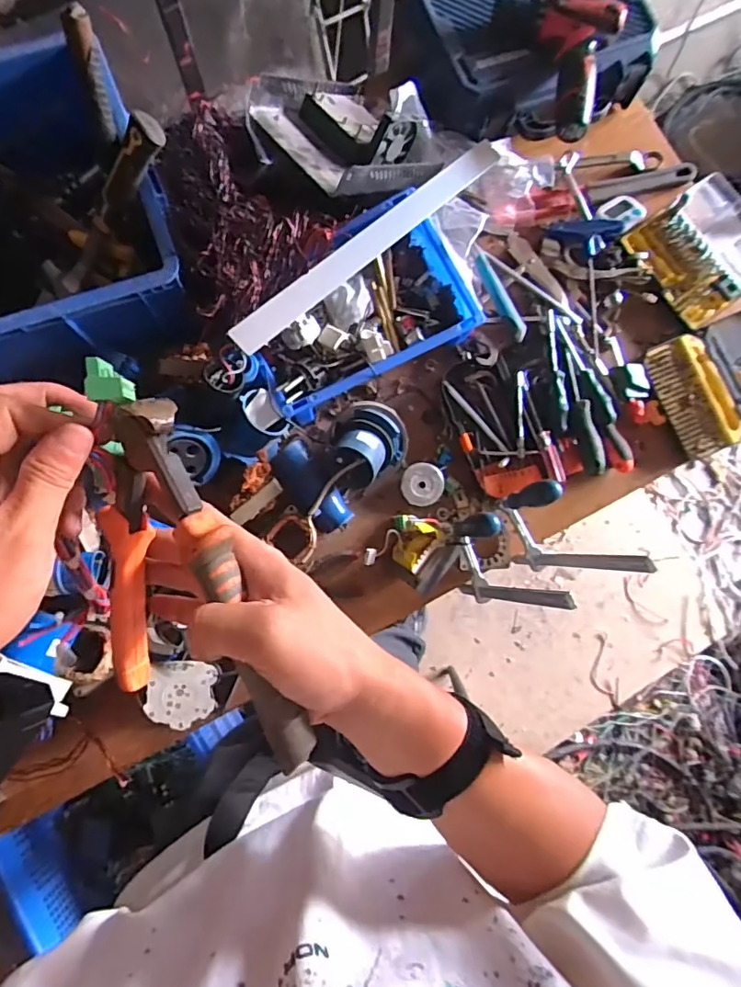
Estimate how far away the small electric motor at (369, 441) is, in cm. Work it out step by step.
Opposite edges: (363, 402), (363, 490)
Physical size ≈ 12.4 cm
Size in pixels = 490 - 402 = 88 px
Focal length ≈ 530 px
Distance = focal length · physical size / size in pixels = 530 · 12.4 / 88 = 74.7 cm
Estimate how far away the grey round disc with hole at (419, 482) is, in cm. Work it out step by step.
Opposite edges: (422, 462), (422, 508)
Physical size ≈ 6.8 cm
Size in pixels = 508 - 462 = 46 px
Distance = focal length · physical size / size in pixels = 530 · 6.8 / 46 = 78.3 cm
